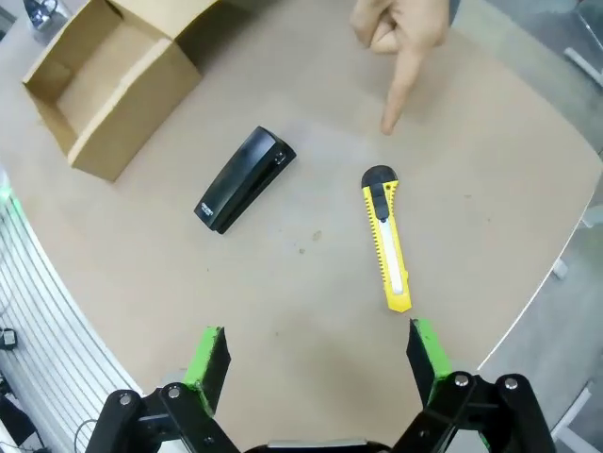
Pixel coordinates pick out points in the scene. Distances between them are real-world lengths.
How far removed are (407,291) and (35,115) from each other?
657 mm

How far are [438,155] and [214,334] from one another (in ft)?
0.980

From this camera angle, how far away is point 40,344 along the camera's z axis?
1.816 ft

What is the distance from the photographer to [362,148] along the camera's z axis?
0.350 m

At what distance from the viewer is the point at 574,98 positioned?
102.5cm

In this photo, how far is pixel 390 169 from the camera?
0.334m

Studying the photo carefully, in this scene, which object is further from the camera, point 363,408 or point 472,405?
point 363,408

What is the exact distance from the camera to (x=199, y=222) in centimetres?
37.0

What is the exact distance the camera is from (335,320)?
335 mm

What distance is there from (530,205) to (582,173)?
0.095 metres

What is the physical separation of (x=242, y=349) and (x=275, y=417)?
84 millimetres

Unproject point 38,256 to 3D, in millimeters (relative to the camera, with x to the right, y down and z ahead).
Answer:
(-571, 48, 580)

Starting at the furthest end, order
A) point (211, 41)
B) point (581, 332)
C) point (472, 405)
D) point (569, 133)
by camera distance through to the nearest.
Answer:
point (581, 332)
point (211, 41)
point (569, 133)
point (472, 405)

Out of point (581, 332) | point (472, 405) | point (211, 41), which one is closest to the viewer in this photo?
point (472, 405)

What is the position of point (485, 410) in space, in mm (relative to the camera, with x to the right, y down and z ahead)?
(55, 53, 83)

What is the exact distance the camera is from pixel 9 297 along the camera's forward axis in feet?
1.921

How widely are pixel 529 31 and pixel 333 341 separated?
1.579 metres

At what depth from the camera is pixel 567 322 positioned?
3.268ft

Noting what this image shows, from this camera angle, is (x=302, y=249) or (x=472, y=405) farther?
(x=302, y=249)

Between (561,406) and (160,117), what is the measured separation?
5.237ft

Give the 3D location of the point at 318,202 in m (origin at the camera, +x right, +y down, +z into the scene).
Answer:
(0.017, -0.032, 0.351)

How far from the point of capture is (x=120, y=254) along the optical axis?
15.14 inches
